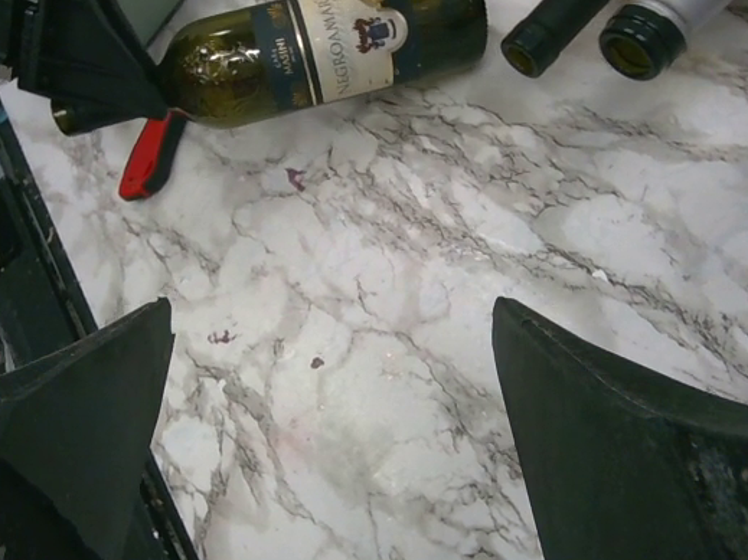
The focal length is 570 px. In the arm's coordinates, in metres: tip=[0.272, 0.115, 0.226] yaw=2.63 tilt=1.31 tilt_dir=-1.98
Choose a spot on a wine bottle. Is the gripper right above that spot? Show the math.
Wine bottle: at (242, 66)
Going straight down, the gripper lands at: (477, 410)
Gap right in the image: about -0.106 m
Gap up in the image: about 0.202 m
Image right, in the arm's axes = (cos(yaw), sin(yaw)) = (cos(2.63), sin(2.63)) = (-0.872, 0.490)
Image up, in the arm's axes = (-sin(yaw), cos(yaw)) = (-0.490, -0.872)
Move = gap right * image right + gap up * image up = -0.106 * (-0.872, 0.490) + 0.202 * (-0.490, -0.872) = (-0.007, -0.228) m
Target = tip + move = (0.272, 0.115) + (-0.007, -0.228) = (0.265, -0.113) m
Length of the move = sqrt((-0.007)^2 + (-0.228)^2) = 0.228 m
Lined up (within 0.02 m)? 0.228 >= 0.02, so no
